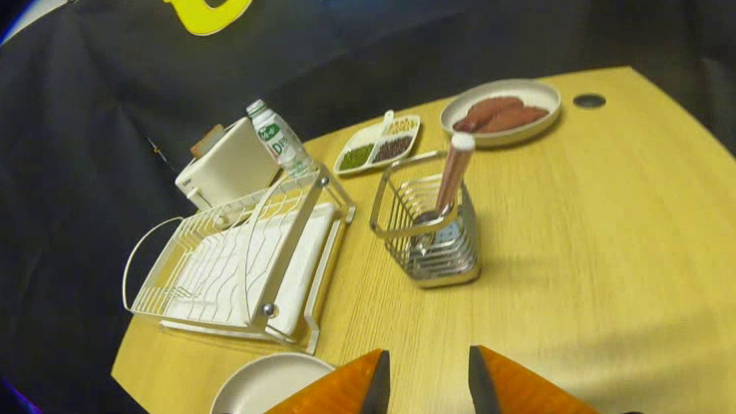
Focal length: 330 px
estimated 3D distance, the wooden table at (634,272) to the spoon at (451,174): 18 centimeters.
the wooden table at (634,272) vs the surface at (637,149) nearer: The wooden table at (634,272).
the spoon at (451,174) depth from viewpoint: 20 centimeters.
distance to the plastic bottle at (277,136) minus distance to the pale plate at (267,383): 30 centimeters.
